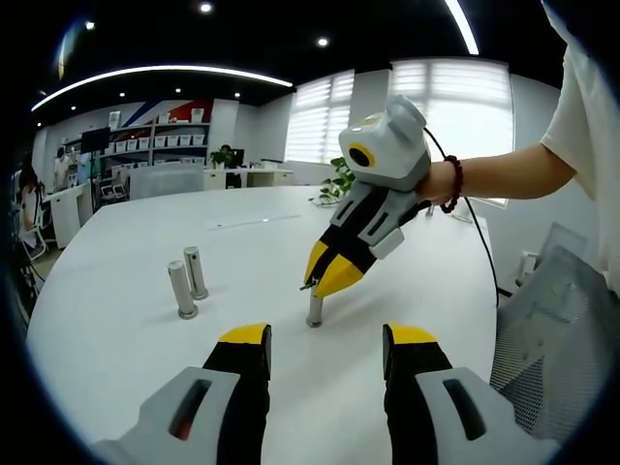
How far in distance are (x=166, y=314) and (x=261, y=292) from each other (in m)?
0.133

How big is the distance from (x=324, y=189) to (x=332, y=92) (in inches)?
129.81

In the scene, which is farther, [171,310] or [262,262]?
[262,262]

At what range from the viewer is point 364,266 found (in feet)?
0.593

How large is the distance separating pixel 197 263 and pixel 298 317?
0.446 feet

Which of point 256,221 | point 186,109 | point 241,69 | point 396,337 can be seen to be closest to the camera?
point 396,337

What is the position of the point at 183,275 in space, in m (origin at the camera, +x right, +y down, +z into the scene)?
(-0.147, 0.041, 0.175)

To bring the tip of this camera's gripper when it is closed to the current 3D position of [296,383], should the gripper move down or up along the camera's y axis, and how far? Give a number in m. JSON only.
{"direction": "down", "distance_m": 0.066}

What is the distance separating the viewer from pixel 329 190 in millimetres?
817

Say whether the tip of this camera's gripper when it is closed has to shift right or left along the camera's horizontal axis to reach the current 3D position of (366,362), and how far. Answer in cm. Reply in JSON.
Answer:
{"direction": "right", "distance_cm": 3.7}

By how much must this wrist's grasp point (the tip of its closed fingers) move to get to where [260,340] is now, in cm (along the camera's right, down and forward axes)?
(-3.4, -0.9, -3.1)

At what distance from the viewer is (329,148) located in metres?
3.301

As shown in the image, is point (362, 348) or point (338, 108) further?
point (338, 108)

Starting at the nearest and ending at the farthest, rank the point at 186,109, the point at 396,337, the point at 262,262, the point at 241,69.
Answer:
the point at 396,337
the point at 262,262
the point at 241,69
the point at 186,109

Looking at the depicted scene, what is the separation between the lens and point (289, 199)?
2.905 ft

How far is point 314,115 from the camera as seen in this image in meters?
3.464

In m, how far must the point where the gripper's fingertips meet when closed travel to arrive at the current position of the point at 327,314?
0.124

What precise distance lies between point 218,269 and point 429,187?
309 millimetres

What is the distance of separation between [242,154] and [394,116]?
12.979 feet

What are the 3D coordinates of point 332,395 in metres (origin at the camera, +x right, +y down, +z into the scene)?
(0.007, 0.132, 0.132)

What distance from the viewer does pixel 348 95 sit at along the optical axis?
2.827m

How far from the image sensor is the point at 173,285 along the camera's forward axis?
16.8cm

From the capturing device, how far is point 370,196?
8.13 inches

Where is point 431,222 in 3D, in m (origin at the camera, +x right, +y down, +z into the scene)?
(0.479, -0.063, 0.829)

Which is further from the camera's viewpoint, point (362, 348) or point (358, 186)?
point (358, 186)

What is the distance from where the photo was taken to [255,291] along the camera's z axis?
0.257m

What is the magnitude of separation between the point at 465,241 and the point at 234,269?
28.75 inches
